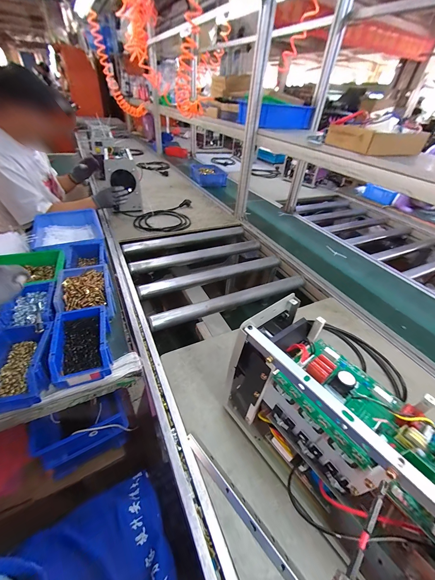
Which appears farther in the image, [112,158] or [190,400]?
[112,158]

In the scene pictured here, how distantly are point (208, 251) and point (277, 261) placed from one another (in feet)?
1.002

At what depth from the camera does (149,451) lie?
2.441ft

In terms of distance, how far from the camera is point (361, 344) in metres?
0.635

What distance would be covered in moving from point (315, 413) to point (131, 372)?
37.3 centimetres

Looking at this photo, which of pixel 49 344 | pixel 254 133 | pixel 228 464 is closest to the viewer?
pixel 228 464

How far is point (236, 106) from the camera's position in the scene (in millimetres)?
1168

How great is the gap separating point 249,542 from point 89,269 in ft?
2.255

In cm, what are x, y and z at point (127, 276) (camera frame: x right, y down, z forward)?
(-31.5, -4.8, 83.3)

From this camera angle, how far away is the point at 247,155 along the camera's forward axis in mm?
1093

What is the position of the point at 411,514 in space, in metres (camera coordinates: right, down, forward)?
(0.192, 0.222, 0.234)

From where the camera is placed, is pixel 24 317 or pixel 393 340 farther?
pixel 393 340

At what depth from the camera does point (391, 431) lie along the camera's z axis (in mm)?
285

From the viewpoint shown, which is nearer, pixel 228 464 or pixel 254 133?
pixel 228 464

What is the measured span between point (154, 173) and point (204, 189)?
0.437 meters

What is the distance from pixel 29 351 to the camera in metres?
0.508

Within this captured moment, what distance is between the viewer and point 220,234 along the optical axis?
3.918 feet

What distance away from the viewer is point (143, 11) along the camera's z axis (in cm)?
160.2

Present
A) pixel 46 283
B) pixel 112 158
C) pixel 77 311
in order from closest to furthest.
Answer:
1. pixel 77 311
2. pixel 46 283
3. pixel 112 158

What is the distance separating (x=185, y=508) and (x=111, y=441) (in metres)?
0.408

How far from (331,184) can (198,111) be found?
142.9 centimetres

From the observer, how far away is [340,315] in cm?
73.3

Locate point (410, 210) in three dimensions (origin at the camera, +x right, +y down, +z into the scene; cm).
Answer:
(127.0, -52.0, 155.6)
